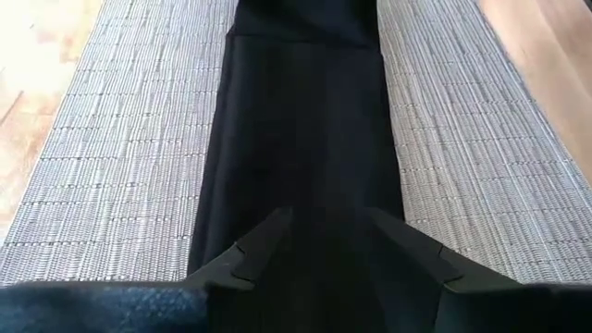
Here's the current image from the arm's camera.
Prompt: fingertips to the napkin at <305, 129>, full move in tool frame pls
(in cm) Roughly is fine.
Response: left: 1 cm, up: 1 cm, forward: 10 cm

